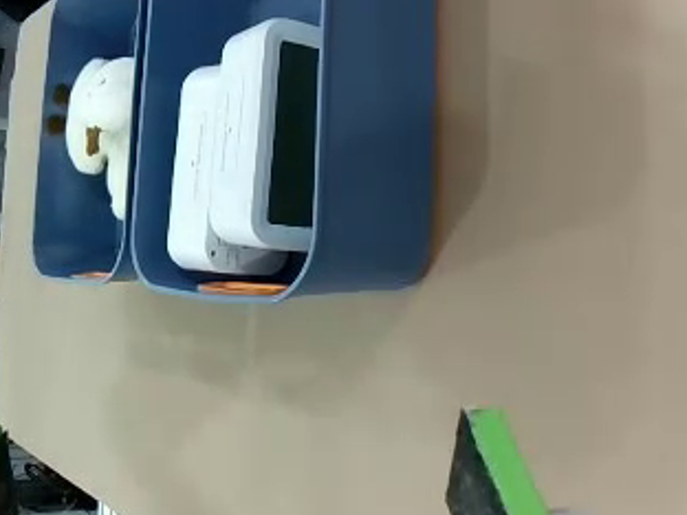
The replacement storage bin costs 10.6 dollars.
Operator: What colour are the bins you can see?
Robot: Dark blue
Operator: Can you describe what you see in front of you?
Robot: I see a tan surface with two blue open bins side by side near the top left. One holds two white devices, at least one with a dark screen, and the other holds a soft-looking cream object with brown parts. A green and black gripper tip shows at the bottom edge.
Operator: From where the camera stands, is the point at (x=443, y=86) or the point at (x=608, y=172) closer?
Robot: The point at (x=608, y=172)
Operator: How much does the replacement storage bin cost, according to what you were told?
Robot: 10.6 dollars
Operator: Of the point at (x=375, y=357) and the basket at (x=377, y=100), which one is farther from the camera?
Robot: The point at (x=375, y=357)
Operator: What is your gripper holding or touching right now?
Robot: Nothing that I can see
